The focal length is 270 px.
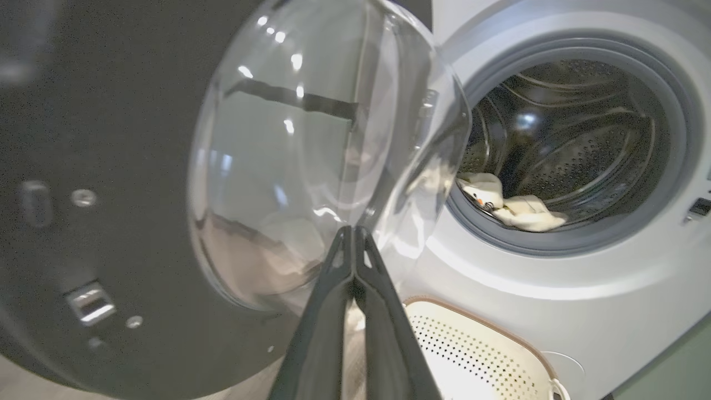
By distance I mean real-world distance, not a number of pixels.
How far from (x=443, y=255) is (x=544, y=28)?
380 millimetres

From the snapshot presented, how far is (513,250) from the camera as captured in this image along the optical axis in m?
0.47

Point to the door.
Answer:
(323, 155)

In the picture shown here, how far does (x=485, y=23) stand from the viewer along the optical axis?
13.50 inches

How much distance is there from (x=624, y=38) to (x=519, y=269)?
0.36 meters

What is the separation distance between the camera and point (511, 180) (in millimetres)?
705

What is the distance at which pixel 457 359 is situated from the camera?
56.1 cm

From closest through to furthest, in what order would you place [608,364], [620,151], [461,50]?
[461,50] → [608,364] → [620,151]

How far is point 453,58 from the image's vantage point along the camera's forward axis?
0.38m

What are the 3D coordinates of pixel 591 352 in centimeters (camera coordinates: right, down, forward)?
(42.4, 28.1, 45.4)

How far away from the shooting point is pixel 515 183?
0.70 m

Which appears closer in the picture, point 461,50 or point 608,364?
point 461,50

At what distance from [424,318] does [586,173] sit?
505 millimetres

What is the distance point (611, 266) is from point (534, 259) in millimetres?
107

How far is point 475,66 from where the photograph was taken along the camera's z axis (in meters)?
0.37

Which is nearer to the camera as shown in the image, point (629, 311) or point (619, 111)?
point (629, 311)

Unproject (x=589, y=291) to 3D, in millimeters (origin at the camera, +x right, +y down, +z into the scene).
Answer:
(383, 158, 422)

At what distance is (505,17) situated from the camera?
0.33 metres
